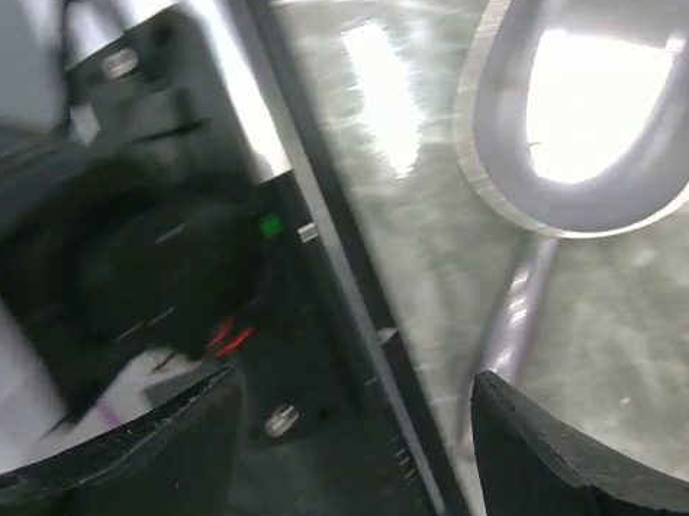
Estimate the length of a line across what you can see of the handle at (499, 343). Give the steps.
Actual span ≈ 1.8 cm
Edge pixels: (485, 338), (526, 352)
Span in the image = sqrt((526 - 485)^2 + (352 - 338)^2) = 43 px
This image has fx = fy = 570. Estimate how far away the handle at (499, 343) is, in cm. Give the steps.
Distance from the camera = focal length * actual span / span in the image = 570 * 1.8 / 43 = 23.9 cm
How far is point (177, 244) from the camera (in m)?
0.17
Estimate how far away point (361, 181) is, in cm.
24.7
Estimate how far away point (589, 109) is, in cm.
21.3
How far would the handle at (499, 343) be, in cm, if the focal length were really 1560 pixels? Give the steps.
Distance from the camera = focal length * actual span / span in the image = 1560 * 1.8 / 43 = 65.3 cm
